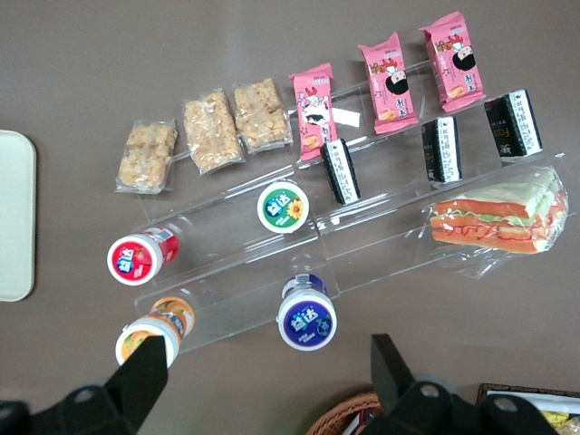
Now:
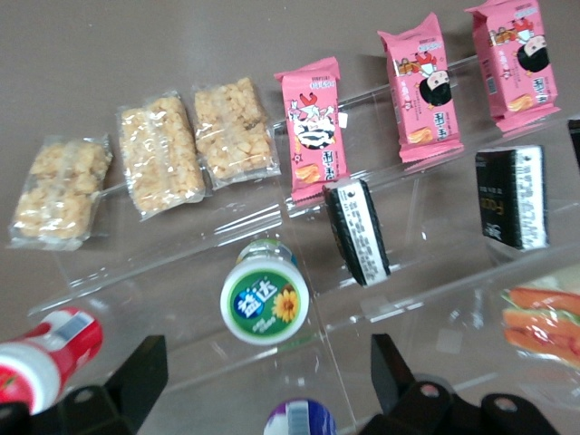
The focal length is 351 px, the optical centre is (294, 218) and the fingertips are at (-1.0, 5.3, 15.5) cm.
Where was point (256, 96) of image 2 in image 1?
[277, 91]
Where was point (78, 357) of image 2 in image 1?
[168, 252]
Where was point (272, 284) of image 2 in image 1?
[287, 196]
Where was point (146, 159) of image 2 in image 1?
[202, 134]
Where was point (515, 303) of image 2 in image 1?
[436, 212]
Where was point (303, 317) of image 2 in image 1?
[305, 217]
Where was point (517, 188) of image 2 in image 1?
[439, 143]
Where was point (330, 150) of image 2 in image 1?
[326, 125]
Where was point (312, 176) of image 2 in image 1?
[314, 143]
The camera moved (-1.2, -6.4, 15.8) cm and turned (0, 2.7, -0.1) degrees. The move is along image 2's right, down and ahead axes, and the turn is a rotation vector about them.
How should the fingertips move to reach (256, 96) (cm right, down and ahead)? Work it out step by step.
Same point in image 1: (277, 91)
Lens distortion: small
Without the rotation = (277, 91) rotated by (0, -2.7, 0.1) degrees = (261, 91)
Shift in x = 261 - 256 = 5 px, too small to triangulate
Depth ≈ 34.6 cm
Right of the camera = (x - centre x) · depth / focal length = (256 - 294) · 34.6 / 351 = -3.7 cm
Down from the camera = (y - centre y) · depth / focal length = (96 - 218) · 34.6 / 351 = -12.0 cm
Offset = (right, down, depth) - fingertips = (-3.7, -12.0, 34.6) - (-1.0, 5.3, 15.5) = (-2.7, -17.3, 19.1) cm
Between the fingers? no
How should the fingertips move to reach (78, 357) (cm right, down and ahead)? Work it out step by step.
Same point in image 1: (168, 252)
Lens distortion: small
Without the rotation = (168, 252) rotated by (0, -2.7, 0.1) degrees = (149, 252)
Shift in y = 252 - 357 = -105 px
Pixels from centre = 252 - 218 = 34 px
Depth = (focal length · move down - pixels from centre · move ahead) / shift = (351 · (-6.4) - 34 · 15.8) / (-105) = (-2246.4 - 537.2) / (-105) = -2783.6 / (-105) = 26.5 cm
Right of the camera ≈ -16.5 cm
Down from the camera ≈ 10.7 cm
Offset = (right, down, depth) - fingertips = (-16.5, 10.7, 26.5) - (-1.0, 5.3, 15.5) = (-15.5, 5.4, 11.0) cm
Between the fingers? no
